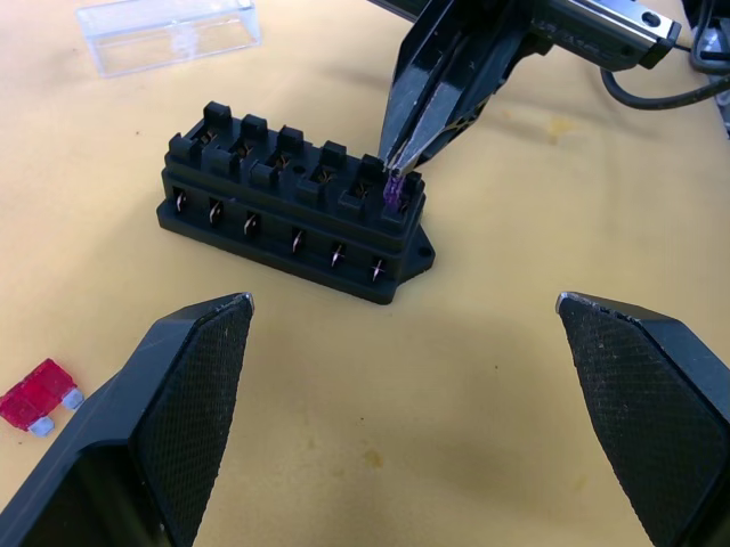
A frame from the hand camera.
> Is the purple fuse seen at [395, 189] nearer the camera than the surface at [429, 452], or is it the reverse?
It looks like the surface at [429, 452] is nearer.
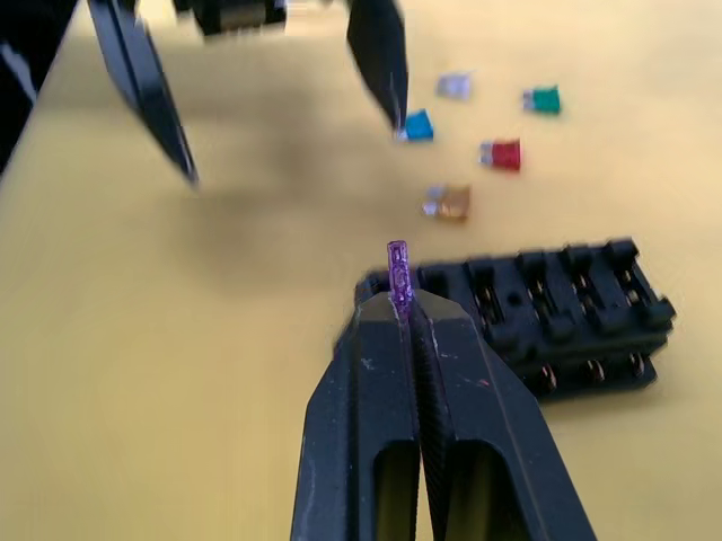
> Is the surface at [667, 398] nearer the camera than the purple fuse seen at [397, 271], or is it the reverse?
It looks like the purple fuse seen at [397, 271] is nearer.
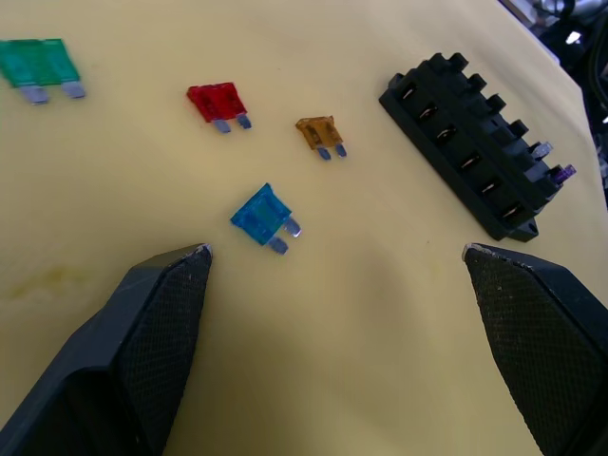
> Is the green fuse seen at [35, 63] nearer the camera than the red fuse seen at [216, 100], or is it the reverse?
It looks like the green fuse is nearer.
